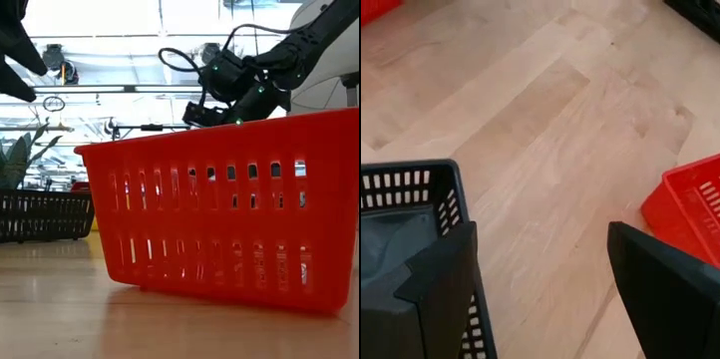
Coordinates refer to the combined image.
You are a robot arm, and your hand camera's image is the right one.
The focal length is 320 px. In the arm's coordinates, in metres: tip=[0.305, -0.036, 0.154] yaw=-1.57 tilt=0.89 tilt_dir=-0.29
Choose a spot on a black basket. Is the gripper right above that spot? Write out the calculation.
Black basket: pixel (371, 234)
Where the gripper would land: (457, 302)
Error right in the picture ≈ -0.069 m
Error up in the picture ≈ 0.046 m
Picture right, in the arm's axes = (cos(yaw), sin(yaw)) = (cos(-1.57), sin(-1.57)) = (0.001, -1.000)
Picture up, in the arm's axes = (-sin(yaw), cos(yaw)) = (1.000, 0.001)
Move = error right · picture right + error up · picture up = -0.069 · (0.001, -1.000) + 0.046 · (1.000, 0.001) = (0.046, 0.069) m
Goal = tip + move = (0.305, -0.036) + (0.046, 0.069) = (0.351, 0.033) m
Length of the move = √(0.046² + 0.069²) = 0.083 m
Lined up (within 0.02 m)? 0.083 ≥ 0.02, so no
